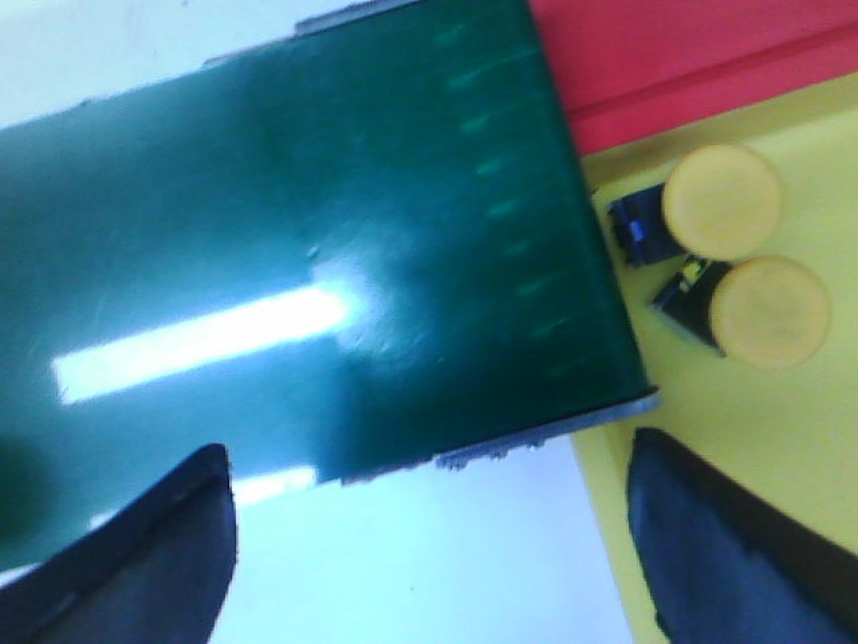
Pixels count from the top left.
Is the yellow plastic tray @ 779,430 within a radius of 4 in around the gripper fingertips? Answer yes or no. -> no
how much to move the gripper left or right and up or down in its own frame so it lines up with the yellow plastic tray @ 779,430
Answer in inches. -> It's 5.9 in to the right and 3.1 in down.
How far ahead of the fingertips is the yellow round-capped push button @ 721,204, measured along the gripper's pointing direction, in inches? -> About 4.5 in along the axis.
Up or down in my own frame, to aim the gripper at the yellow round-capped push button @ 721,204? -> Shift up.
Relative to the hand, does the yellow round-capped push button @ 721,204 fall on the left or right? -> Should be right.
